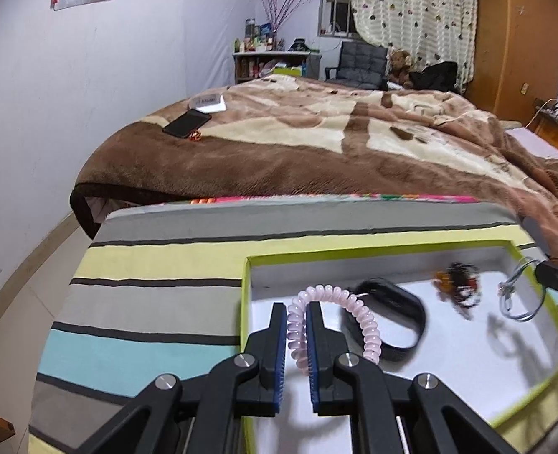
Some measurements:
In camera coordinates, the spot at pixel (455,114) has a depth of 36.6 inches.
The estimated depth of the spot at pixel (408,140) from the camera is 25.5 inches.
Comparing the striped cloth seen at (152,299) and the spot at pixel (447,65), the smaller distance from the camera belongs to the striped cloth seen at (152,299).
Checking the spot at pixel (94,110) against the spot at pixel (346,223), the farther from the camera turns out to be the spot at pixel (94,110).
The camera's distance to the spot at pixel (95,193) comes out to 21.1 inches.
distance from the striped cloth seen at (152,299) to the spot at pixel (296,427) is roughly 5.7 inches
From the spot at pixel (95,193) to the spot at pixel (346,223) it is 24.2 inches.
